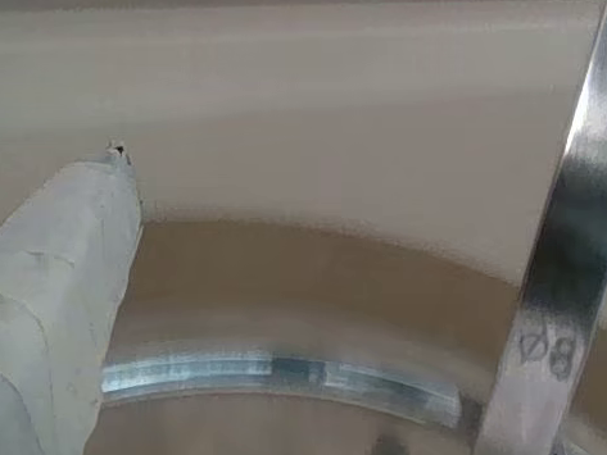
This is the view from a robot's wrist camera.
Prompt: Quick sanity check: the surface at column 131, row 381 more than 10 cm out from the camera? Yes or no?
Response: yes

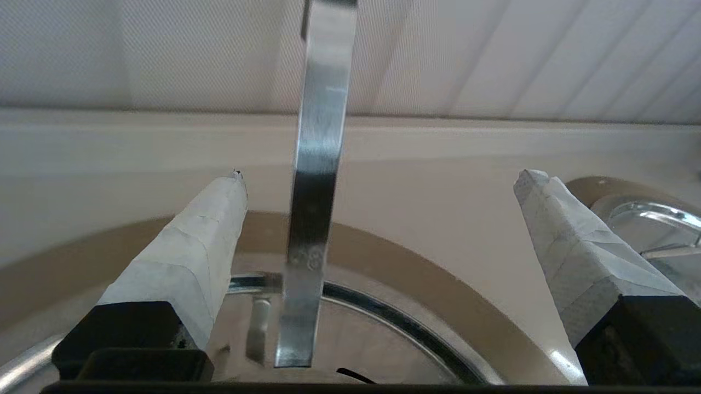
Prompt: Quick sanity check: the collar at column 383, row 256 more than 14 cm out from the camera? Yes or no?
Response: yes

